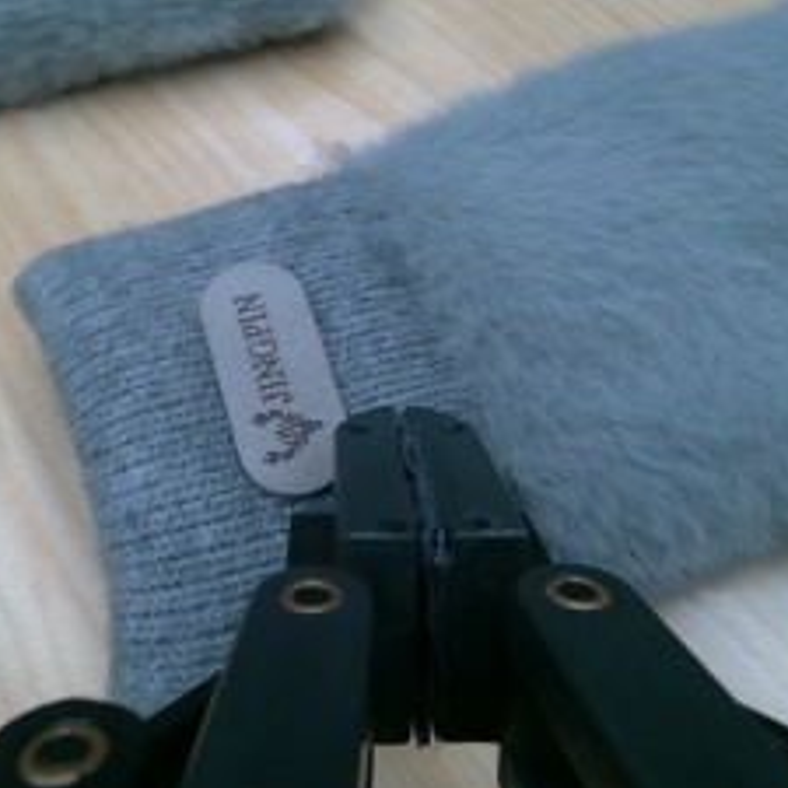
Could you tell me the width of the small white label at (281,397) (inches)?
0.7 in
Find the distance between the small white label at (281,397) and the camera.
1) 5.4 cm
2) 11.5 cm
2) 11.5 cm
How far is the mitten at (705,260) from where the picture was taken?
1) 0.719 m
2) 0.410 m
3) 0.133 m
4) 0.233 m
3) 0.133 m
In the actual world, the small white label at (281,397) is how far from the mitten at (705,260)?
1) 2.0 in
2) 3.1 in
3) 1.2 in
2) 3.1 in
